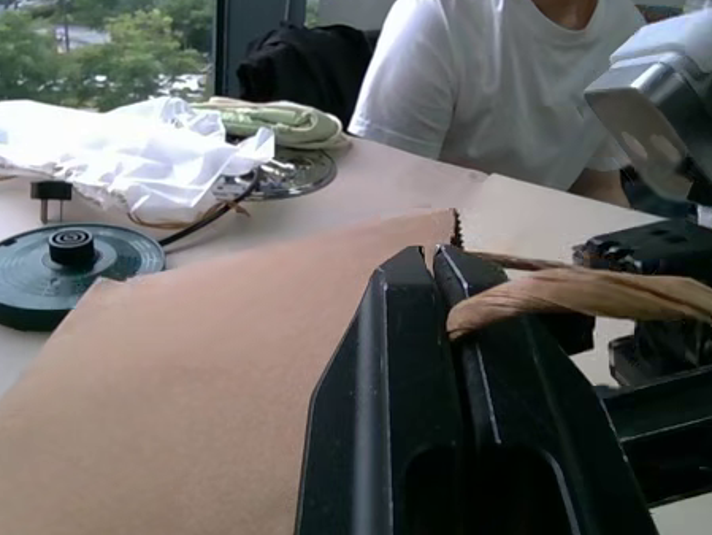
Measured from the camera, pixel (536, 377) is 6.4 cm away.
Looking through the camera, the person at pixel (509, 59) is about 80.1 cm away.
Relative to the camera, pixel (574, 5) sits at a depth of 79.1 cm.
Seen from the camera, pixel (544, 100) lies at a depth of 82.3 cm.
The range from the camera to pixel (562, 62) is 80.9 cm.
